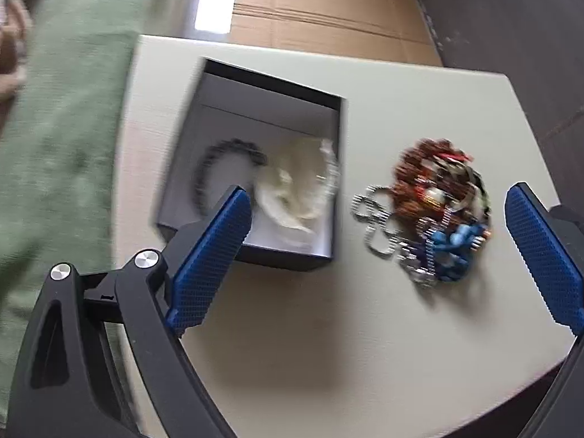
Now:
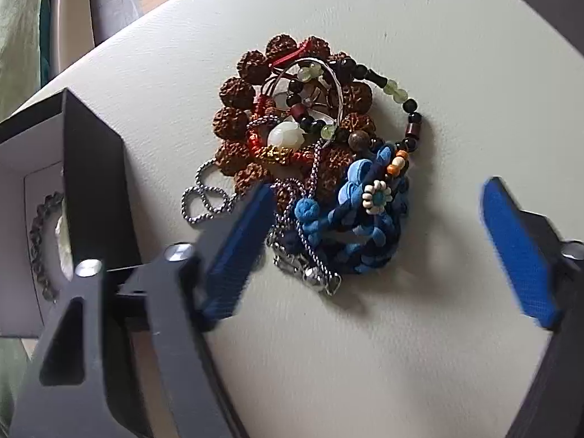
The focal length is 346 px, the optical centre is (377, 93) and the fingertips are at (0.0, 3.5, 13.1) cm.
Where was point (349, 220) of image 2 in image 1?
[452, 252]
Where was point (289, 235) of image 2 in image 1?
[417, 247]
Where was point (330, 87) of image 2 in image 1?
[464, 183]
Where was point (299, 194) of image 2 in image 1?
[435, 228]
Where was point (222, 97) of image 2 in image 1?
[405, 157]
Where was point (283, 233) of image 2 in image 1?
[414, 245]
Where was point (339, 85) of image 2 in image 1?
[469, 184]
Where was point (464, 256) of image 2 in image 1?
[484, 297]
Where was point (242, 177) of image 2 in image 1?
[409, 206]
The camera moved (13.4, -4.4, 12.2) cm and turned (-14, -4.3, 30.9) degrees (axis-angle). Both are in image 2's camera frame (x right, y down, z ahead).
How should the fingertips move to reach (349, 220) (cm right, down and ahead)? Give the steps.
Same point in image 1: (452, 252)
Lens distortion: too large to triangulate
Estimated depth ≈ 13.7 cm
Right of the camera ≈ -1.1 cm
Down from the camera ≈ 5.3 cm
From the fingertips = (right, down, depth) − fingertips = (-1.1, 5.3, 13.7) − (0.0, 3.5, 13.1) = (-1.1, 1.8, 0.6) cm
Between the fingers? no
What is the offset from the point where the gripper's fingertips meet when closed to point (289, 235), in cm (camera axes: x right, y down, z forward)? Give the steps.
Same point in image 1: (417, 247)
Lens distortion: too large to triangulate
Estimated depth ≈ 14.3 cm
Right of the camera ≈ -3.9 cm
Down from the camera ≈ 6.4 cm
From the fingertips = (right, down, depth) − fingertips = (-3.9, 6.4, 14.3) − (0.0, 3.5, 13.1) = (-3.9, 2.9, 1.2) cm
Between the fingers? no
